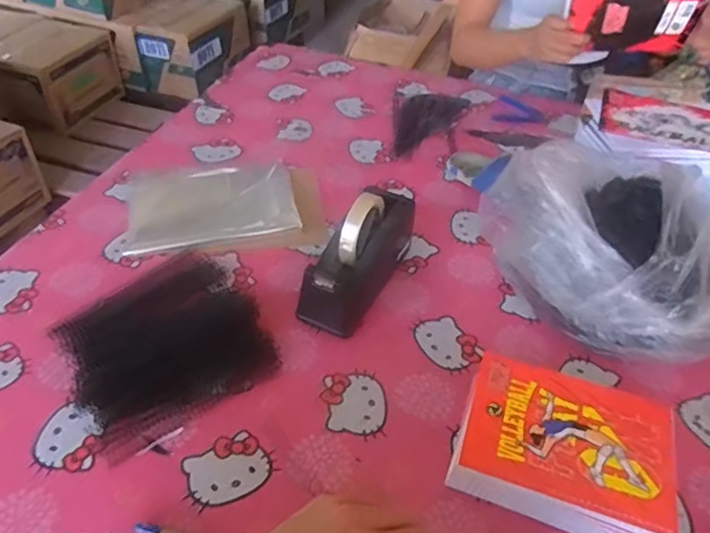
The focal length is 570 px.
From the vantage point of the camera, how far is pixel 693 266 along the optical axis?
61.4 centimetres

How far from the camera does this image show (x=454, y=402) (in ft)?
2.177

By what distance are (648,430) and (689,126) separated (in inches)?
20.15

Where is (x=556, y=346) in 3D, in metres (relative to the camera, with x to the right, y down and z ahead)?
(0.258, 0.102, 0.735)

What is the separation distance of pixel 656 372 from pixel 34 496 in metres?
0.715

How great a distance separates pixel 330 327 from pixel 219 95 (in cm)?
68.0

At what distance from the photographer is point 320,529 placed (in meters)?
0.377

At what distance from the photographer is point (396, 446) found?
62.5cm

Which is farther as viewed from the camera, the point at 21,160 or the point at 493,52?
the point at 21,160

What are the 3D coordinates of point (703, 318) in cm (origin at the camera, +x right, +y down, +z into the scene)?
(38.9, 5.8, 63.9)

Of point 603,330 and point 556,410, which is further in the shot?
point 603,330

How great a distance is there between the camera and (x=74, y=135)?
2496 millimetres

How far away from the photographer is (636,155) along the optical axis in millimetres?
806

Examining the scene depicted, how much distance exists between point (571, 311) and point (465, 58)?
663 mm

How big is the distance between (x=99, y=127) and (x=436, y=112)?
6.535 feet

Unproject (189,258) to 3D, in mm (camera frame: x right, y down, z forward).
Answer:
(-236, -12, 820)

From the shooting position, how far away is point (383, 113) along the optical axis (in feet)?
3.870

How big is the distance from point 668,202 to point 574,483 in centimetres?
31.4

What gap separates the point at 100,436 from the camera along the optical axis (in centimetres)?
61.3

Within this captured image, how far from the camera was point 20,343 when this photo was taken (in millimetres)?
703

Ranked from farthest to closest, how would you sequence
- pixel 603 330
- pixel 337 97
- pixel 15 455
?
pixel 337 97, pixel 603 330, pixel 15 455

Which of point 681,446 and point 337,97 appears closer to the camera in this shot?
point 681,446

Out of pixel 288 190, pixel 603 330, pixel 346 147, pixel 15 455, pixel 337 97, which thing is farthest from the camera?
pixel 337 97
